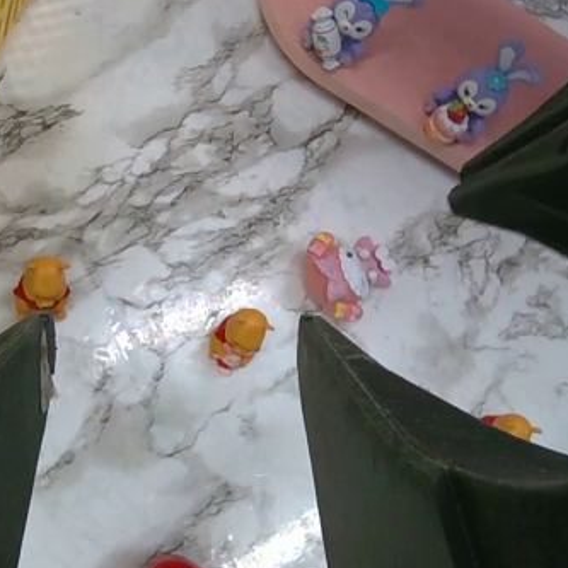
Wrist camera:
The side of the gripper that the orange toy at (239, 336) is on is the right.
